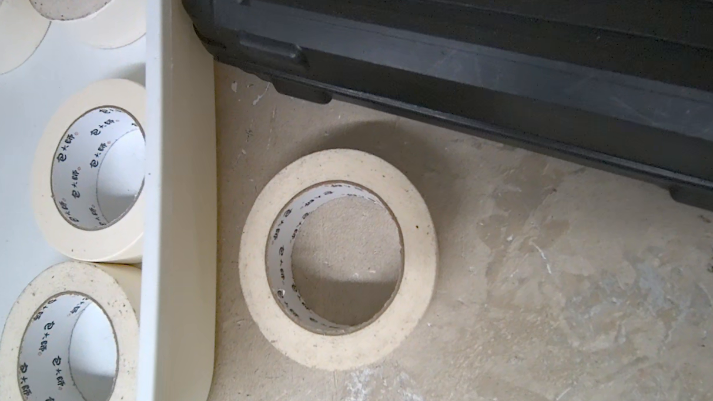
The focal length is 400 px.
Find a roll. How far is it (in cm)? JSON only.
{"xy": [329, 175], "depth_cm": 22.5}
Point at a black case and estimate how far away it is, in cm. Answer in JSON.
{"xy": [658, 28], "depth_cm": 15.5}
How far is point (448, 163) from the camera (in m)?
0.245
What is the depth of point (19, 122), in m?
0.339
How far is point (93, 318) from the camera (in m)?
0.295
